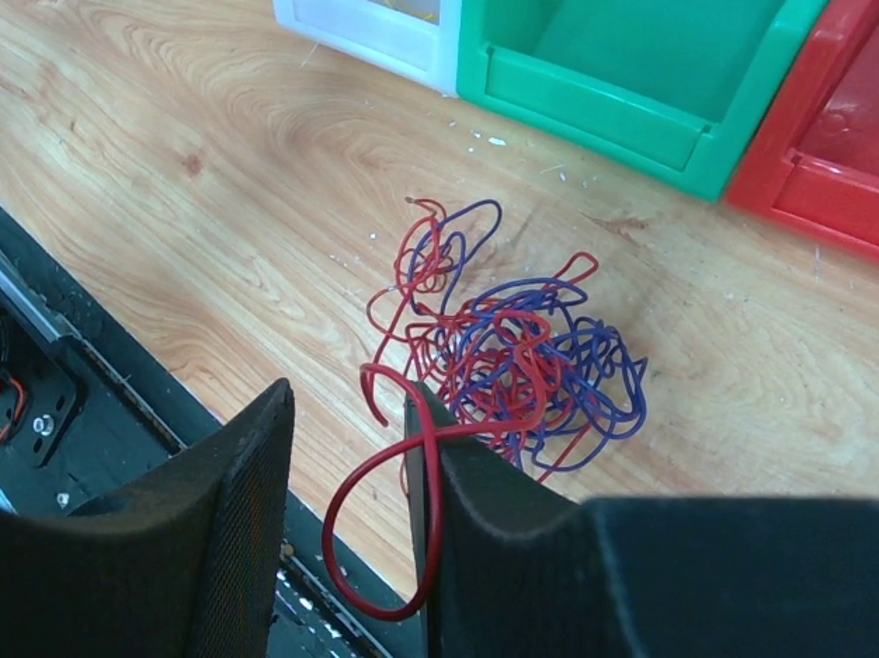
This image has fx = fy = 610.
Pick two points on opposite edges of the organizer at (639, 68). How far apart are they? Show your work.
Physical size: about 12.3 cm
Edges: (459, 91), (775, 91)
Size in pixels = 775 - 459 = 316 px
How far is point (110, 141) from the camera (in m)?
0.426
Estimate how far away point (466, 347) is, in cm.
27.5
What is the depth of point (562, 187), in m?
0.280
